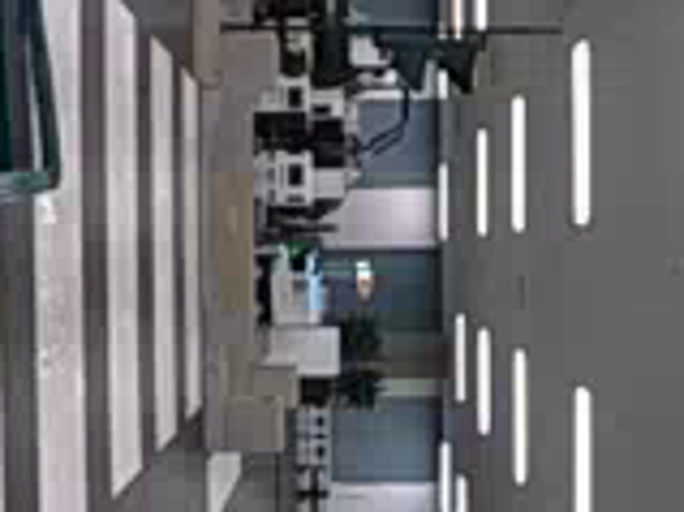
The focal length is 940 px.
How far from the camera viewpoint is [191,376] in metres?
6.113

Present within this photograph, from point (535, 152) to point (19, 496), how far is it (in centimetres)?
594.8

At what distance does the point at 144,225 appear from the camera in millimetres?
4723

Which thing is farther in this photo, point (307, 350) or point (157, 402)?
point (307, 350)

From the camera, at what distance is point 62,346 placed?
3.361 metres

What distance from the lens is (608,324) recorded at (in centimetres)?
591.9

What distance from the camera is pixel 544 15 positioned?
302.21 inches

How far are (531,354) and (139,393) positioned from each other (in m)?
4.577

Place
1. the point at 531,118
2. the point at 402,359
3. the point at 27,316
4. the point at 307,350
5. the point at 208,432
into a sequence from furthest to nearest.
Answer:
the point at 402,359, the point at 307,350, the point at 531,118, the point at 208,432, the point at 27,316

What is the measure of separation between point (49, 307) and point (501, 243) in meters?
6.964

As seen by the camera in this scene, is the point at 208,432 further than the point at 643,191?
Yes

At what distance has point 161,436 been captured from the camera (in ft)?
16.612

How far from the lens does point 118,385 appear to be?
4.155 meters

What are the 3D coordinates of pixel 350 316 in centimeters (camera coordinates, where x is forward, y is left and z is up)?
(1413.1, -10.9, -91.9)

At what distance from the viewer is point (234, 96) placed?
24.093ft

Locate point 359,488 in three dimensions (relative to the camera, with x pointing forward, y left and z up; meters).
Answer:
(13.959, -0.239, -3.494)

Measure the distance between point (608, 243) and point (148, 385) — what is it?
298.7 cm

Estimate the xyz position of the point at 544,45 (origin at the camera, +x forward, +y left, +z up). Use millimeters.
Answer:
(7679, -1631, 1712)

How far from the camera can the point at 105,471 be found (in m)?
3.919

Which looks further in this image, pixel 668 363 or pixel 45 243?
pixel 668 363

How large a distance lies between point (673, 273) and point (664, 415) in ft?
2.479

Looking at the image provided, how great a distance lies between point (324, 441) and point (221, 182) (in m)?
7.617

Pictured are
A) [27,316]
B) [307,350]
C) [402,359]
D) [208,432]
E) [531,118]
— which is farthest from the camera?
[402,359]
